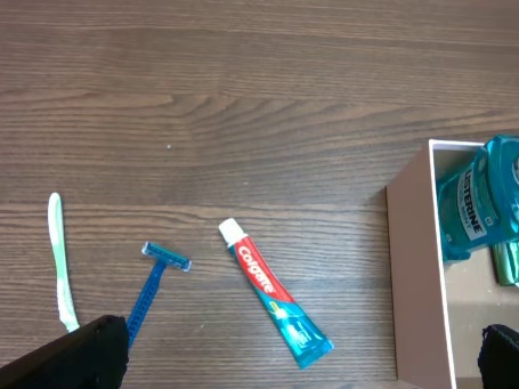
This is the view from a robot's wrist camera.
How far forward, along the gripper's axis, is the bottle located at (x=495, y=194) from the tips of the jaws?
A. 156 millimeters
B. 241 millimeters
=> A
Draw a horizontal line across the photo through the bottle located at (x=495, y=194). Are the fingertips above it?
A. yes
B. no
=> B
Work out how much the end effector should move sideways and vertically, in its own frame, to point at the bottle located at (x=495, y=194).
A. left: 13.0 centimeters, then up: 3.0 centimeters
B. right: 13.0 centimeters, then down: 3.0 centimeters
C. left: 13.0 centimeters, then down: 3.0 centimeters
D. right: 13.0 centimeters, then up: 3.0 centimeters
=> B
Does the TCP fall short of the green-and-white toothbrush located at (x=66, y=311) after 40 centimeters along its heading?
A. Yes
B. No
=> B
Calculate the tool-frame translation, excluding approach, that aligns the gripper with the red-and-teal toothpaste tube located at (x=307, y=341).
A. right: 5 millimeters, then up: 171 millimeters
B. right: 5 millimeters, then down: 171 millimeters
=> B
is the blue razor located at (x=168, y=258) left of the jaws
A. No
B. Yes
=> B
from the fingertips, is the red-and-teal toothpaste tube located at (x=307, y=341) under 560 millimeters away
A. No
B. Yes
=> B
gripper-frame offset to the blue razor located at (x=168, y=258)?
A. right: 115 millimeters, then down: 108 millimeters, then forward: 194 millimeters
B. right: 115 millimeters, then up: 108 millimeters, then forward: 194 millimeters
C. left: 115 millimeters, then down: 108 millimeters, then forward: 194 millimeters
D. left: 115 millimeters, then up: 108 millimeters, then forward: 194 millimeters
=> C
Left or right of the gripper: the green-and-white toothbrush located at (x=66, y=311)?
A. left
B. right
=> A
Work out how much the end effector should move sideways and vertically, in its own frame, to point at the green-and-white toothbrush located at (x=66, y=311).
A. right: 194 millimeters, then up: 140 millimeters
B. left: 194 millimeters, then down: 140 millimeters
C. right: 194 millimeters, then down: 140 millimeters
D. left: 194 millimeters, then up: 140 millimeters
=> B
